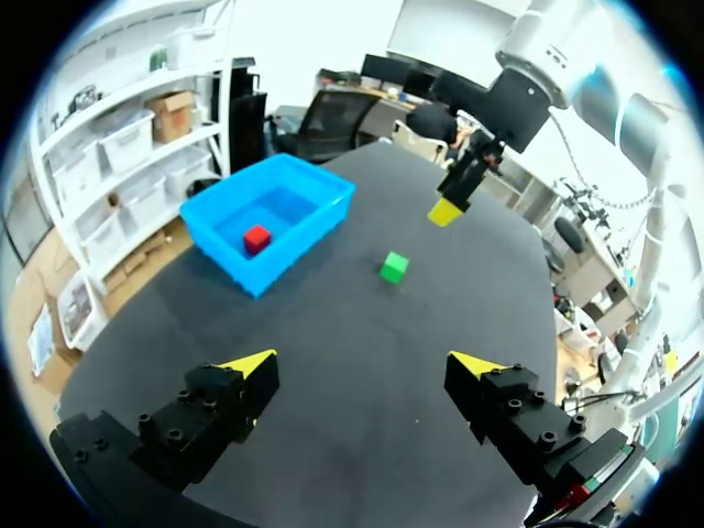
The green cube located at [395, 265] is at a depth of 330 mm.
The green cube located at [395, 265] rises 29 mm from the table.
